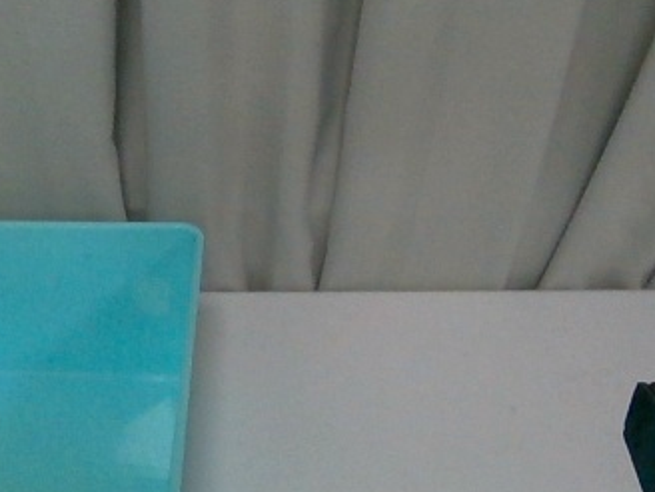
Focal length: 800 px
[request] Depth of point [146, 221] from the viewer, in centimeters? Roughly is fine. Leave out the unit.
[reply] 50
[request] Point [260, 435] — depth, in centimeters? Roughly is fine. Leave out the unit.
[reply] 44
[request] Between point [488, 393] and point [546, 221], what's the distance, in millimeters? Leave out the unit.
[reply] 123
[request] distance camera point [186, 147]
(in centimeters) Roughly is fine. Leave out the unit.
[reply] 46
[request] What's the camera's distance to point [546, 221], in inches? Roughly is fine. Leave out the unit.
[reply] 21
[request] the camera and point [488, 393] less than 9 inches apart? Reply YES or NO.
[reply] NO
